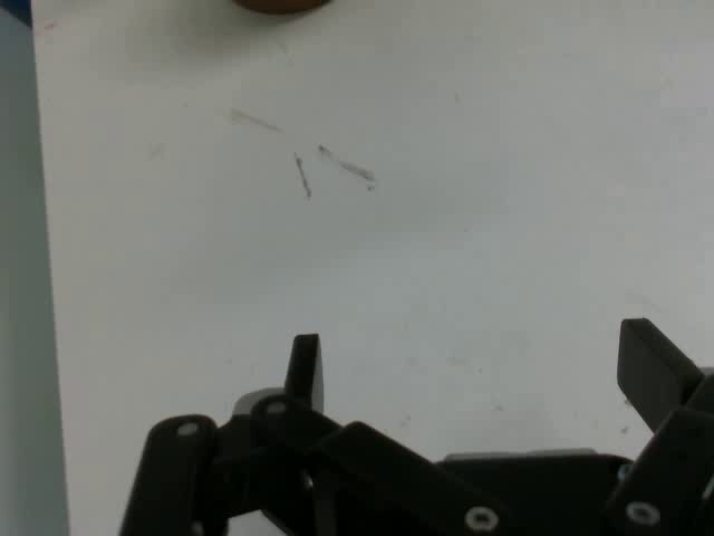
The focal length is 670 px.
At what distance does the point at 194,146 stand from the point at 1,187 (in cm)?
24.2

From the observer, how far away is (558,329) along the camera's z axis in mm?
313

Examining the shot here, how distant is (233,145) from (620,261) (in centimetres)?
22.3

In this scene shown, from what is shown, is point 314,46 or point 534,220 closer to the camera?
point 534,220

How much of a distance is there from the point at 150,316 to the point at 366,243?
0.133m

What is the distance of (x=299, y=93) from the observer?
15.47 inches

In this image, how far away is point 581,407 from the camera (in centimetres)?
30.2

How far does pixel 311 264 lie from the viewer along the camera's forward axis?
0.363m

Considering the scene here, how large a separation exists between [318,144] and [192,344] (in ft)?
0.432

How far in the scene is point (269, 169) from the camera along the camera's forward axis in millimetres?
386

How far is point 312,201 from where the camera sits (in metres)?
0.372

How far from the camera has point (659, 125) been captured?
0.322 meters

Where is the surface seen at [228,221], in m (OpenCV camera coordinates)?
(-0.074, -0.026, 0.386)

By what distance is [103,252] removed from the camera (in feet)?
1.341

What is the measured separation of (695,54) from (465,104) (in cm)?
11.0

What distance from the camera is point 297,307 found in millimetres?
358

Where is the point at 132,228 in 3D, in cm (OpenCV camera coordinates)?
(-13.5, -2.3, 40.7)

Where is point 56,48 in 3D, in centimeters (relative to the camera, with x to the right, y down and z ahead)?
(-20.6, -15.0, 46.6)

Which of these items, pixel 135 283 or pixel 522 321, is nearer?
pixel 522 321

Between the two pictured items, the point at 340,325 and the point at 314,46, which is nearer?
the point at 340,325

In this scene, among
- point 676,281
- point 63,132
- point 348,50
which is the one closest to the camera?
point 676,281

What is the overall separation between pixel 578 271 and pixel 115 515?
26.9cm

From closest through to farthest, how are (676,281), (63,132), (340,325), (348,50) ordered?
(676,281)
(340,325)
(348,50)
(63,132)
